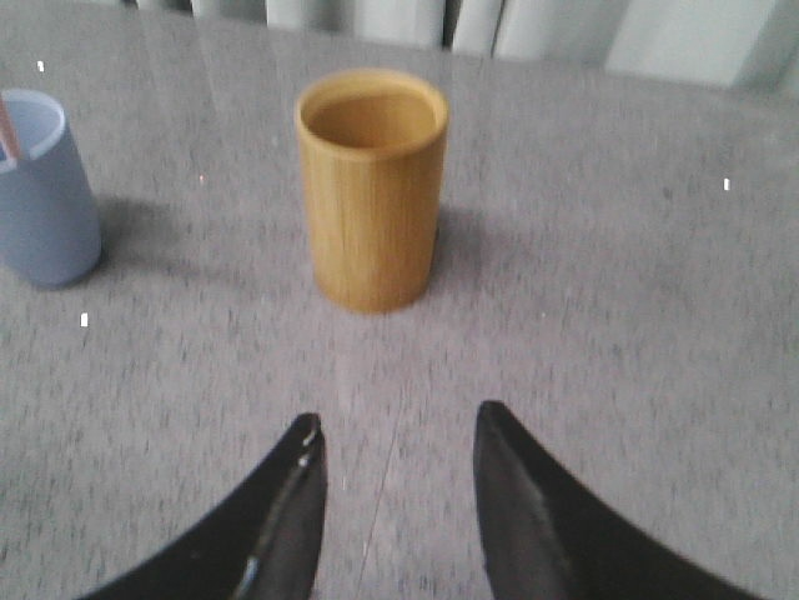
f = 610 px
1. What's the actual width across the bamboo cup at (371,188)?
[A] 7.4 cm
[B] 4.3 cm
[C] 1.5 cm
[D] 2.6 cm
[A] 7.4 cm
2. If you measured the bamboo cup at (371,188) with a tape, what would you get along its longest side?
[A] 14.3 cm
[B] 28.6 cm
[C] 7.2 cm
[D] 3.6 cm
[A] 14.3 cm
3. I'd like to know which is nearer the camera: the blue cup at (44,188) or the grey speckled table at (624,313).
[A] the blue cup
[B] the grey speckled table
[A] the blue cup
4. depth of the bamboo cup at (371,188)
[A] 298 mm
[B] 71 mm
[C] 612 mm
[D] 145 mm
[A] 298 mm
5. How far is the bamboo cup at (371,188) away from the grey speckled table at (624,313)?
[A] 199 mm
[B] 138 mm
[A] 199 mm
